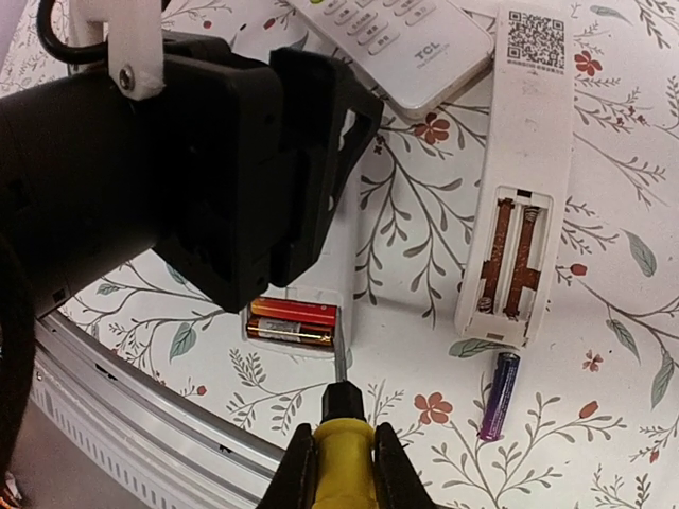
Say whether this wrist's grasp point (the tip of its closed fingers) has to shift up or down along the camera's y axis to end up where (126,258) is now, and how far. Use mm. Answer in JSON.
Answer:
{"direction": "up", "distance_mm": 51}

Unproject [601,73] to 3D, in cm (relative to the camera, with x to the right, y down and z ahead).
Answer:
(12.5, -8.6, 12.9)

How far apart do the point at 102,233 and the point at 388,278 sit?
0.122 m

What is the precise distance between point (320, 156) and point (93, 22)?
0.072 m

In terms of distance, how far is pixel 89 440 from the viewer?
247 millimetres

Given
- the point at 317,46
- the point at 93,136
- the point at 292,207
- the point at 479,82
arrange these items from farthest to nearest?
the point at 317,46
the point at 479,82
the point at 292,207
the point at 93,136

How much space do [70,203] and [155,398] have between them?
0.203 meters

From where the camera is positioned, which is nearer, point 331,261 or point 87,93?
point 87,93

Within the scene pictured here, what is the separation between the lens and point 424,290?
0.525 feet

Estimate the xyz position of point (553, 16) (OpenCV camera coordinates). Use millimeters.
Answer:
(92, -103, 116)

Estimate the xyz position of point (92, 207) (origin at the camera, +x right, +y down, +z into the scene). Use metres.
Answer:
(-0.054, -0.010, 0.066)

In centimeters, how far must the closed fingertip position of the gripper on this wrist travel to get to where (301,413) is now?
9.6

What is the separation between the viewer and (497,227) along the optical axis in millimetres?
135

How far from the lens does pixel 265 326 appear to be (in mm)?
165

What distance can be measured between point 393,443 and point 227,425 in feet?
0.517

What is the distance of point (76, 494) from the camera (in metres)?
0.272

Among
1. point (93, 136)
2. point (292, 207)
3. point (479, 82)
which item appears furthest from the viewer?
point (479, 82)

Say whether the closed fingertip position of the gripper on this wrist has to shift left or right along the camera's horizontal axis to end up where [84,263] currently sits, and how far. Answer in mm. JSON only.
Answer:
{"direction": "left", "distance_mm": 61}

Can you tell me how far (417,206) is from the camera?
0.523ft

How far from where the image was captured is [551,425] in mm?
143

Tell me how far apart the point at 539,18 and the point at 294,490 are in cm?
18.5

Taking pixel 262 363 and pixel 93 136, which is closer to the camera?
pixel 93 136

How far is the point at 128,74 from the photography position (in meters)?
0.063

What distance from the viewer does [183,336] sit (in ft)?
0.666

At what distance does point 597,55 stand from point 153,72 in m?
0.187

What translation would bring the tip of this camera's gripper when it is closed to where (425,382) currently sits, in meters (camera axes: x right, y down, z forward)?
(0.039, 0.009, 0.068)

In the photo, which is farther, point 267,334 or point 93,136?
point 267,334
